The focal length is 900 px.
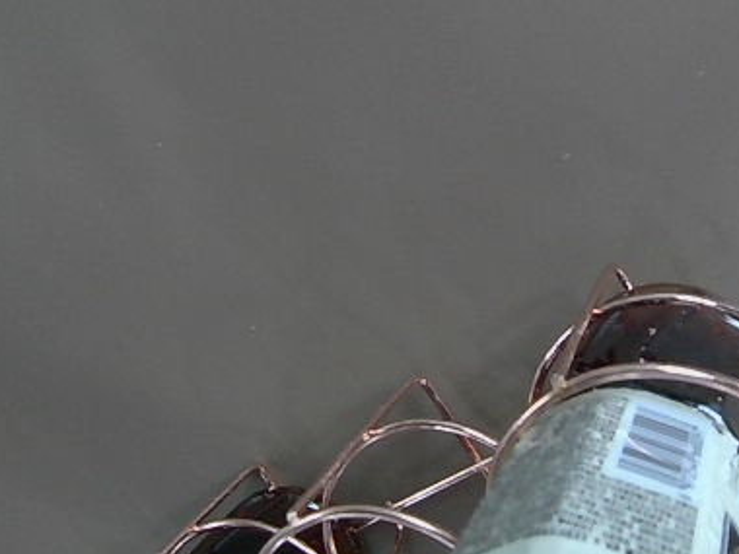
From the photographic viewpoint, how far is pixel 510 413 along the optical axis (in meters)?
0.359

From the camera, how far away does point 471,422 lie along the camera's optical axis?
0.364 m

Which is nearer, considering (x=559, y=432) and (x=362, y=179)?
(x=559, y=432)

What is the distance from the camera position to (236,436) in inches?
15.34

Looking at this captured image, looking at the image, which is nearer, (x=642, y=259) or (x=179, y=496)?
(x=642, y=259)

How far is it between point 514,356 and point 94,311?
17.7 centimetres

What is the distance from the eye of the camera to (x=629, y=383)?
0.208 metres

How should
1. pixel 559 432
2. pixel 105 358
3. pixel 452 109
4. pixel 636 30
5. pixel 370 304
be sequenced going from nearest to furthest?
pixel 559 432 < pixel 636 30 < pixel 452 109 < pixel 370 304 < pixel 105 358

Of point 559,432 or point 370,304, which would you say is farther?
point 370,304

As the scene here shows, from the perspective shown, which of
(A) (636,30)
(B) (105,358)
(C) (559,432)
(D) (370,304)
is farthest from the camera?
(B) (105,358)

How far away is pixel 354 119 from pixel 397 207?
0.121 feet

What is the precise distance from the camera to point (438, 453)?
37.2 centimetres

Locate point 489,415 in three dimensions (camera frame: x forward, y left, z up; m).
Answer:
(0.361, -0.048, -0.055)

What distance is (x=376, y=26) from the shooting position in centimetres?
32.1

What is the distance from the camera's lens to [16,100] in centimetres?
36.0

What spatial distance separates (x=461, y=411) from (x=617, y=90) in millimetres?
140

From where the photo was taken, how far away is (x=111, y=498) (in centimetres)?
41.4

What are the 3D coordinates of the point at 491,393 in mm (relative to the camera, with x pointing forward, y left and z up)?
(359, -48, -46)

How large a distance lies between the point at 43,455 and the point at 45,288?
0.267ft

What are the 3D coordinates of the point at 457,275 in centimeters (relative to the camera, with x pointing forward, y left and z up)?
(34.5, -3.4, 0.1)

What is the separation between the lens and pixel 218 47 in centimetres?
33.6

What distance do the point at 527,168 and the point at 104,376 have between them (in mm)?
203

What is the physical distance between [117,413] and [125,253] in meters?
0.074
